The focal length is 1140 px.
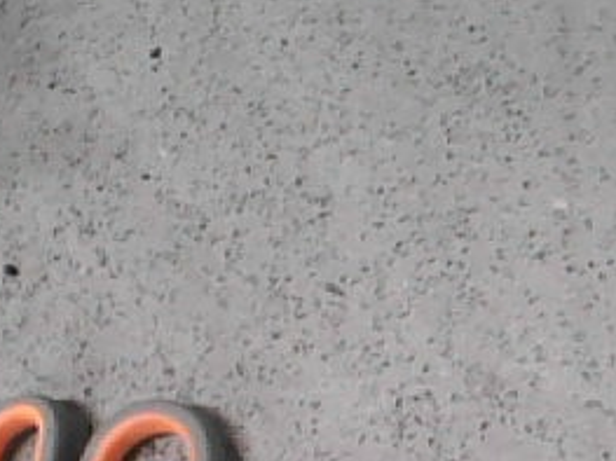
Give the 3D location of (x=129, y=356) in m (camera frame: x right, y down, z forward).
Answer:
(-0.050, 0.035, 0.317)

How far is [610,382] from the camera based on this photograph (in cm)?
26.4

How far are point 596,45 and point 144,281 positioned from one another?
5.58 inches

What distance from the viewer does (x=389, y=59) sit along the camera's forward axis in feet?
1.123

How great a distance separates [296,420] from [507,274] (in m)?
0.065

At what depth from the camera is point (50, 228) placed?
0.355 meters

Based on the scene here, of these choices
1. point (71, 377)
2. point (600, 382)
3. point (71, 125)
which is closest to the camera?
point (600, 382)

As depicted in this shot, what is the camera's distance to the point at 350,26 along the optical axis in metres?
0.355

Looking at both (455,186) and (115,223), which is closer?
(455,186)

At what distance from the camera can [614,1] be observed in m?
0.324

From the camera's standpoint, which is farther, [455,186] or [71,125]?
[71,125]

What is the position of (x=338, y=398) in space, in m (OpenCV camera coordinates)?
(0.008, 0.042, 0.286)

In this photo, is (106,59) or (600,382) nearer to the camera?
(600,382)

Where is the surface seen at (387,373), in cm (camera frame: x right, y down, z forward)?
(2.0, 3.6, 28.6)

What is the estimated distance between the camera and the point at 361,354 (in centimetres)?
29.1

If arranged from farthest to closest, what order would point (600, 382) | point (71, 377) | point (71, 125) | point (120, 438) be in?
1. point (71, 125)
2. point (71, 377)
3. point (120, 438)
4. point (600, 382)

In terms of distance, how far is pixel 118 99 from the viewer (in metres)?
0.375

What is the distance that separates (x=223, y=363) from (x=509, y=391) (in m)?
0.078

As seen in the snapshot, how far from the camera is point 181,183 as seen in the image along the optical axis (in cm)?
34.5

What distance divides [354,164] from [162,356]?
0.076 meters

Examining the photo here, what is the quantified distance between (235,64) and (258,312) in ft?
0.303

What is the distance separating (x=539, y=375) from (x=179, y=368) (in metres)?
0.098

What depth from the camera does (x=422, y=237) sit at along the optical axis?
0.304m
